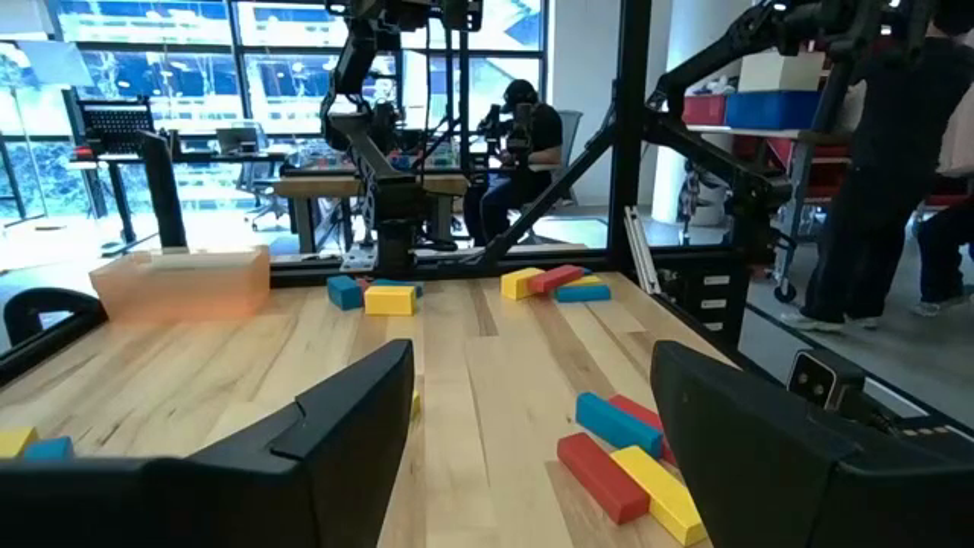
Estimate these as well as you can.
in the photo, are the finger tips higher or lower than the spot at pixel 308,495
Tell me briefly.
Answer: The finger tips are higher in the photo.
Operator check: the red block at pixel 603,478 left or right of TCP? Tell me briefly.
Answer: From what I can see, right.
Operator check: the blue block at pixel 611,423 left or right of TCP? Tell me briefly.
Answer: From what I can see, right.
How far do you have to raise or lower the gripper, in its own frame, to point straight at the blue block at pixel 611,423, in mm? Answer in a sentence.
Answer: Shift 179 mm down to line up.
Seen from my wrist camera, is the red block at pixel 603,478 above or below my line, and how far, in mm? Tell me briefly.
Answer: Should be 179 mm down.
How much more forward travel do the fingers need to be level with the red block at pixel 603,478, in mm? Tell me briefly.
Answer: 164 mm along the approach axis.
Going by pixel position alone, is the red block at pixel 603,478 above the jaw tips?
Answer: No.
